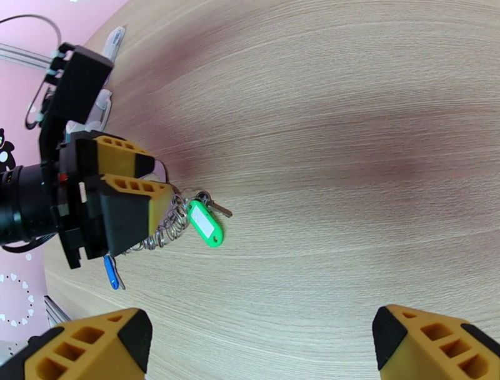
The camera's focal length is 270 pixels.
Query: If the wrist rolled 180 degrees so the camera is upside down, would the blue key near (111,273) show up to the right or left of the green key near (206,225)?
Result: right
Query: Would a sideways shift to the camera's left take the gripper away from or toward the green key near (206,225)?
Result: toward
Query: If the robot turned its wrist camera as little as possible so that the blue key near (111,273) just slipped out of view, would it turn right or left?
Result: right
